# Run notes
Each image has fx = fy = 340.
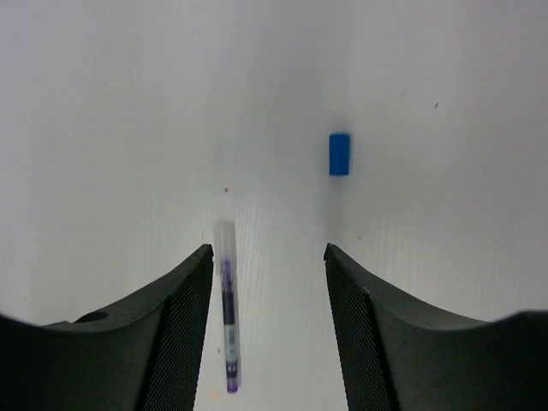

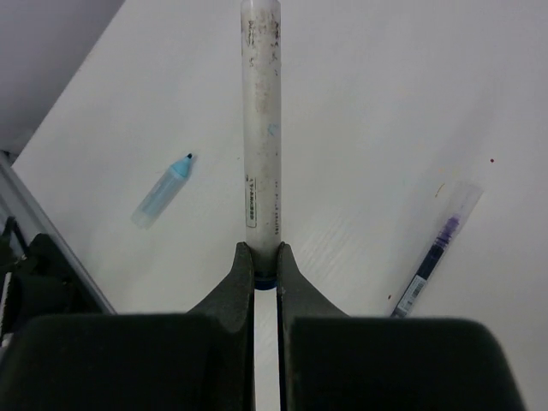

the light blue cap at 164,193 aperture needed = 2.6 cm
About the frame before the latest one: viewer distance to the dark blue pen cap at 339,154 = 24.8 cm
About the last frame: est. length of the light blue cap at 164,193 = 10.6 cm
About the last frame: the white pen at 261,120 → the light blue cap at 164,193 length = 27.9 cm
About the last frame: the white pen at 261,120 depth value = 12.5 cm
